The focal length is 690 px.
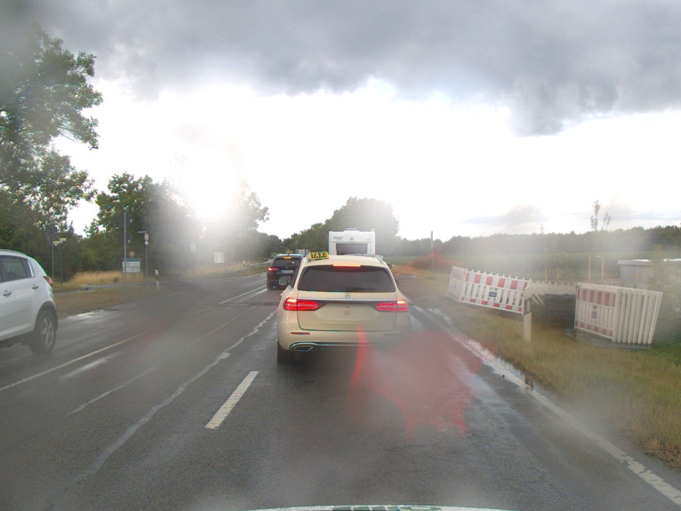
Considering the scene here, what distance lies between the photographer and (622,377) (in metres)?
7.49

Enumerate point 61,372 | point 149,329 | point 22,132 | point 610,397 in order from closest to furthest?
point 610,397 < point 61,372 < point 149,329 < point 22,132

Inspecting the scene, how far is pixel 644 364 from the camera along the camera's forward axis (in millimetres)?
10285

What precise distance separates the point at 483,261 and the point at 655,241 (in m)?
38.2

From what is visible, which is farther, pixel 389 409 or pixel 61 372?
pixel 61 372

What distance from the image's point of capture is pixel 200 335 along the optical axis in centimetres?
1319

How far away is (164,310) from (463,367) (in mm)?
12771

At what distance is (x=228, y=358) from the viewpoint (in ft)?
33.4

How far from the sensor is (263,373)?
8.77 m

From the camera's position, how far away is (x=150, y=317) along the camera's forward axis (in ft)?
57.2

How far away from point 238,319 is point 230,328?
6.00ft

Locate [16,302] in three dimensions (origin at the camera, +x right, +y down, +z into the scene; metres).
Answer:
(-4.74, 0.66, 10.14)

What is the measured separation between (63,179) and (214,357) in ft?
90.5

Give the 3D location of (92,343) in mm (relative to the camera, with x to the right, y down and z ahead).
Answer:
(-4440, 1494, 12401)

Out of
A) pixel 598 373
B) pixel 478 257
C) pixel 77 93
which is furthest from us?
pixel 478 257

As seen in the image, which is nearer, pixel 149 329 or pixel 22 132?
pixel 149 329

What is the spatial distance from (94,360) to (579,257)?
48.4 metres

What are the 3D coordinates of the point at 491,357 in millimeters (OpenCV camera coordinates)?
(2238, 1442, 10167)

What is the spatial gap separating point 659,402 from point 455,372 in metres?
3.01

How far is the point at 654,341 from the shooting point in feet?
43.9

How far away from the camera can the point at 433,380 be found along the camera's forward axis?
27.8ft

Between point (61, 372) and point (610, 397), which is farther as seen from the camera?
point (61, 372)

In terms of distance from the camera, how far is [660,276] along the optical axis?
53.0 ft
